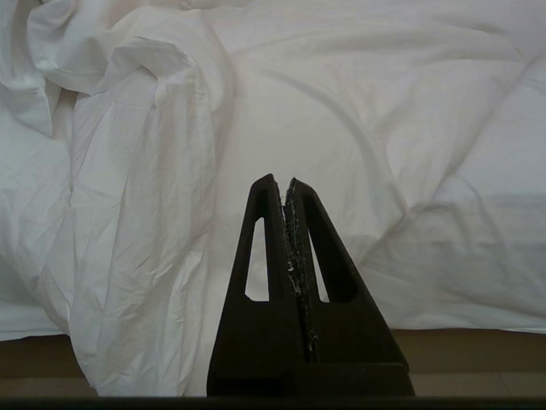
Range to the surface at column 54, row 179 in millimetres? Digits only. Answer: 375
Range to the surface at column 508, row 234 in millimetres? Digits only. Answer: 460
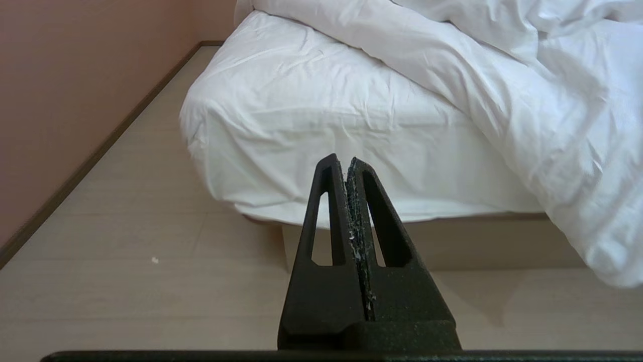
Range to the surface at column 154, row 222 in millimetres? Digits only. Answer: 1100
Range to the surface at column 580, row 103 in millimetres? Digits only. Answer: 492
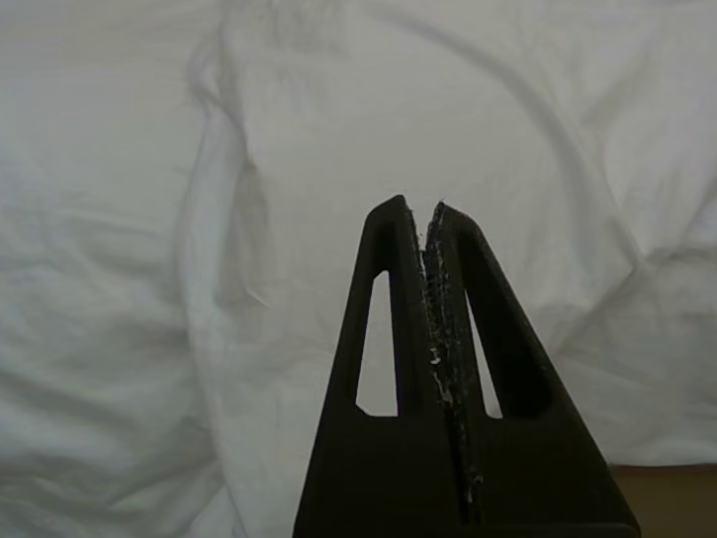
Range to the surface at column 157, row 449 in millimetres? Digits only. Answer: 445
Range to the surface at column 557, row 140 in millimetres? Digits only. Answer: 377
